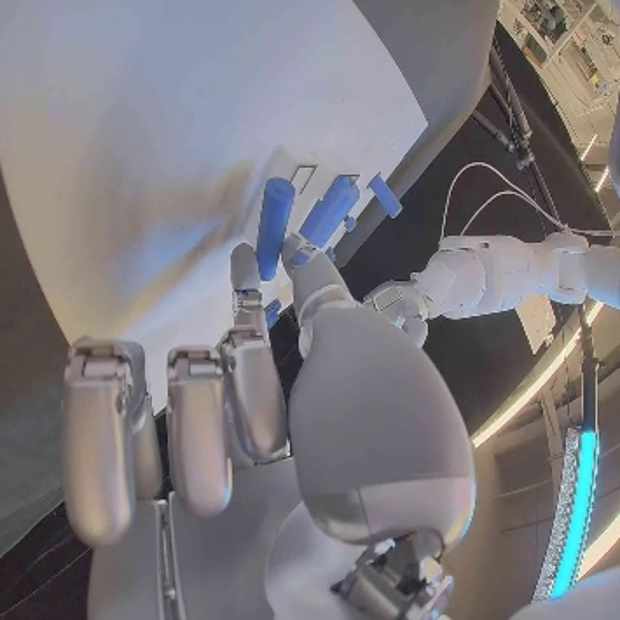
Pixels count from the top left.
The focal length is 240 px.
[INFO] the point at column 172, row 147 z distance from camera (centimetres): 6.1
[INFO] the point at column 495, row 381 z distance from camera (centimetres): 91.2
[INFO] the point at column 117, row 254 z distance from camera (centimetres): 7.1
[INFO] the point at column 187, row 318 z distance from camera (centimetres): 15.8
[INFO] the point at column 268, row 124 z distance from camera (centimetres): 8.7
